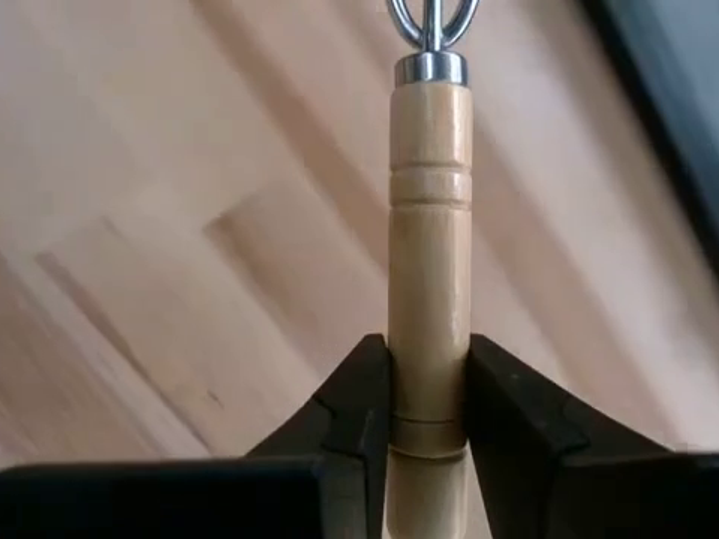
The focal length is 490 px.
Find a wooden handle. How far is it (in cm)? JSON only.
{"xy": [430, 125], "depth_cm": 8.5}
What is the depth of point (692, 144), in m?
0.227
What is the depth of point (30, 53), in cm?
14.6
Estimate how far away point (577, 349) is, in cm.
22.2
